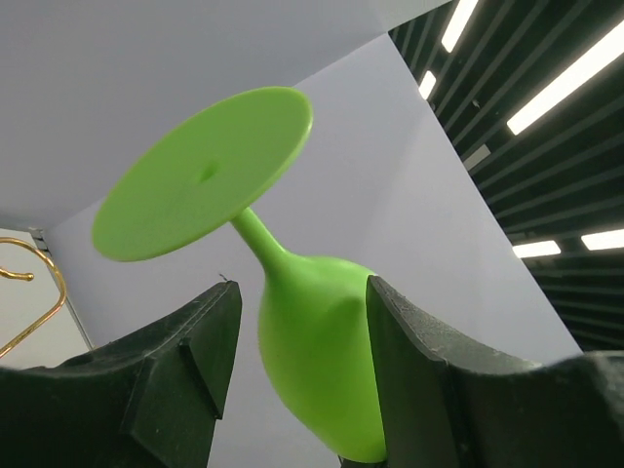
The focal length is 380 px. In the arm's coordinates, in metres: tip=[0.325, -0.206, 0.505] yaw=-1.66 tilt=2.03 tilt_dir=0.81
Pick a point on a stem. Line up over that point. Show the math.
Stem: at (252, 229)
Where the gripper would land: (304, 279)
Gap right in the image ≈ -0.024 m
Gap up in the image ≈ -0.019 m (measured parallel to the ground, though from here the point appears above the landing spot)
Image right, in the arm's axes = (cos(yaw), sin(yaw)) = (cos(-1.66), sin(-1.66)) = (-0.089, -0.996)
Image up, in the arm's axes = (-sin(yaw), cos(yaw)) = (0.996, -0.089)
Move = gap right × image right + gap up × image up = -0.024 × (-0.089, -0.996) + (-0.019) × (0.996, -0.089) = (-0.017, 0.026) m
New position = tip + move = (0.325, -0.206) + (-0.017, 0.026) = (0.308, -0.180) m
Distance to move = √((-0.017)² + 0.026²) = 0.031 m
Already lined up (within 0.02 m)? 0.031 ≥ 0.02, so no
